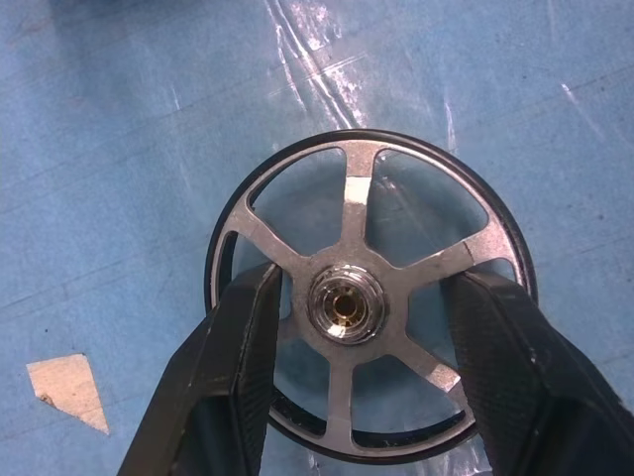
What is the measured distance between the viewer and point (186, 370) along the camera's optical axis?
0.215ft

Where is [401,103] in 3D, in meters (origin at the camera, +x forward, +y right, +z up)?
(0.114, 0.024, 0.040)

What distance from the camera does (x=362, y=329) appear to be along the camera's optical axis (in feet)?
0.309

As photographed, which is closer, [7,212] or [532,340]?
[532,340]

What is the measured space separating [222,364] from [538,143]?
0.102m

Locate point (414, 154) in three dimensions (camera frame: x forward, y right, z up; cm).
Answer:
(10.3, 2.5, 2.3)

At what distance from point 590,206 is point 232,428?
10.7cm

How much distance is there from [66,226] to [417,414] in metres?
0.131

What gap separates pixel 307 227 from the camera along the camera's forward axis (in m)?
0.114

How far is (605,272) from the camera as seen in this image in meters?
0.106

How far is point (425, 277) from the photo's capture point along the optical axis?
9.4cm

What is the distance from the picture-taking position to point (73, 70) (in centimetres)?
13.3

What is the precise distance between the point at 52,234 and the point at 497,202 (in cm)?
14.6

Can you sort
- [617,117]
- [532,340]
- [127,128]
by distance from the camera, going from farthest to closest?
1. [127,128]
2. [617,117]
3. [532,340]

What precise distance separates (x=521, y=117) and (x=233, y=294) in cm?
9.3

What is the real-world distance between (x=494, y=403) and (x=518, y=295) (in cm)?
2.2

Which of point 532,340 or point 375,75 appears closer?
point 532,340

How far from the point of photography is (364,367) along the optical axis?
4.29 inches

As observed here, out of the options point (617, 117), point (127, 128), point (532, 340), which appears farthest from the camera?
point (127, 128)

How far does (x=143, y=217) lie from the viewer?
0.130 m

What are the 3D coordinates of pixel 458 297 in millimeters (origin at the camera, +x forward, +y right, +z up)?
(95, 34, -14)

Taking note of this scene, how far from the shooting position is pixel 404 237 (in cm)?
11.0
